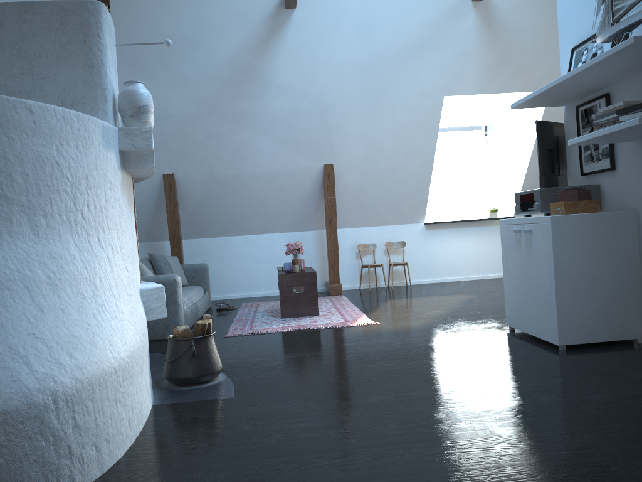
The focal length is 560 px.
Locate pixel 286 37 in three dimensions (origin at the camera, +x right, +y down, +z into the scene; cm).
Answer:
(-41, -240, 657)

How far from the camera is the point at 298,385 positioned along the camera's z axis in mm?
3377

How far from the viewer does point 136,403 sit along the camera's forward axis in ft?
8.95

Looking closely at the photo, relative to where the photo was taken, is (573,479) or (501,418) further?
(501,418)

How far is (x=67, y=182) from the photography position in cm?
262

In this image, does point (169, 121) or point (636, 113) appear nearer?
point (636, 113)

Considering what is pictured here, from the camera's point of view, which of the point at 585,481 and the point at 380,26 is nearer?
the point at 585,481

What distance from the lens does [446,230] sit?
8.75 metres

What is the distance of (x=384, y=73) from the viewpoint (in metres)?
7.00

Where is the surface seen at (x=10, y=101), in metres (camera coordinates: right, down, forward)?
(-1.32, -0.59, 2.37)

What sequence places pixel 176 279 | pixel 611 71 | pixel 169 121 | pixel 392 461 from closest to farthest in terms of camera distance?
pixel 392 461, pixel 611 71, pixel 176 279, pixel 169 121

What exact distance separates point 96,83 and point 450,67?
199 inches

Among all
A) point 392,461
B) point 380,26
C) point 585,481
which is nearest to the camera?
point 585,481

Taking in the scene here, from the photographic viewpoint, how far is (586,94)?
13.9ft

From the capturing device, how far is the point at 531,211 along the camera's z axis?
4304 millimetres

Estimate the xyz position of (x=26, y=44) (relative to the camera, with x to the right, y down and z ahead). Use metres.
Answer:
(-1.63, -1.09, 3.07)

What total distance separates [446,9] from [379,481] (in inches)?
233

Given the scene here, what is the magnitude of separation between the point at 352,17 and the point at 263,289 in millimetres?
4113

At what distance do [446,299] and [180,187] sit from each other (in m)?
3.94

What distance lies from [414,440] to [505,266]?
254 cm

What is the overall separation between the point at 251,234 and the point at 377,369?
5.18 meters

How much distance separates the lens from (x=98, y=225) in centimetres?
282

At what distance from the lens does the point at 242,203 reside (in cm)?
811
